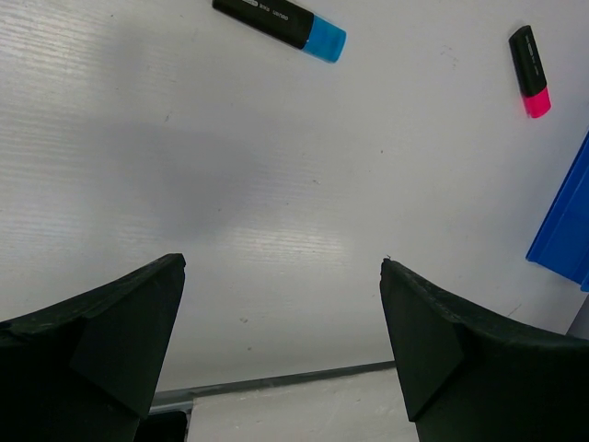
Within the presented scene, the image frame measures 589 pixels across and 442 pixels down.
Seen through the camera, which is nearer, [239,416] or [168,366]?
[168,366]

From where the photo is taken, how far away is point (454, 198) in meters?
0.435

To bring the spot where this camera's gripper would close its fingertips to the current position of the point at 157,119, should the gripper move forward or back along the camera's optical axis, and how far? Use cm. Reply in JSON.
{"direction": "forward", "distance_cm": 11.9}

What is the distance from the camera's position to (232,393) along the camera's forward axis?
405 millimetres

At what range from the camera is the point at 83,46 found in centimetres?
23.4

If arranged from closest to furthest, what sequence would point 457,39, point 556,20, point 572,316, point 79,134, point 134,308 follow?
point 134,308 < point 79,134 < point 457,39 < point 556,20 < point 572,316

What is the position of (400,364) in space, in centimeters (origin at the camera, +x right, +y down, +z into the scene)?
(3.5, 4.6, 11.9)

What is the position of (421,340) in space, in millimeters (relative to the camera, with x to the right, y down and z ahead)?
(35, 32, 99)

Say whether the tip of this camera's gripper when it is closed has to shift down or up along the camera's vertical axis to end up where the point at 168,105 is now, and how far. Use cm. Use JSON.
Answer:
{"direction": "up", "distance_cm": 10.5}

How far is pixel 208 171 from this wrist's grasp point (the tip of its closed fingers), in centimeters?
17.4

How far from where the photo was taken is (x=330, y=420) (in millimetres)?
498

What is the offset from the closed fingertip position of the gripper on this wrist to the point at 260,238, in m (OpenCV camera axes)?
(-0.026, -0.004, 0.195)

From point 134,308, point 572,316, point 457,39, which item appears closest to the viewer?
point 134,308

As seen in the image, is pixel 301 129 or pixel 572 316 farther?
pixel 572 316

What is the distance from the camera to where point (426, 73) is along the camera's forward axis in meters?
0.351

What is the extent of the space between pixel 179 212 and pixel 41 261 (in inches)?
4.24

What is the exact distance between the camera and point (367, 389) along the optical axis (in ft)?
1.659

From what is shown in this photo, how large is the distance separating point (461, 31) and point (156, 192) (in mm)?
324

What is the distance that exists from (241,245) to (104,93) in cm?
16.5

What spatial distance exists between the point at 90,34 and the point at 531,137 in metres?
0.485

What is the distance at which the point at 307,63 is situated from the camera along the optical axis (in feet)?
0.982

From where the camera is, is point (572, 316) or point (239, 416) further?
point (572, 316)

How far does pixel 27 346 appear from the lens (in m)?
0.064

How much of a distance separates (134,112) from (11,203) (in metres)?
0.106

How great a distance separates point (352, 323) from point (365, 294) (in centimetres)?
4.2

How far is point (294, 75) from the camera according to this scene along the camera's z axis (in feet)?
0.982

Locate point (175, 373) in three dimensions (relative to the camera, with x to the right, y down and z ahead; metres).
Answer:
(-0.121, 0.151, 0.365)
